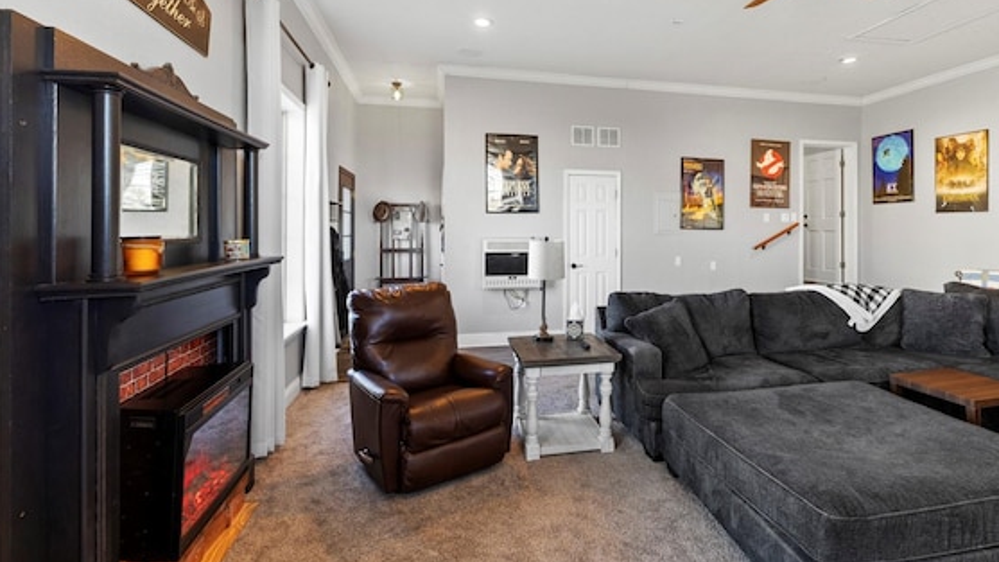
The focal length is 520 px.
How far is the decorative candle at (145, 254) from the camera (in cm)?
160.7
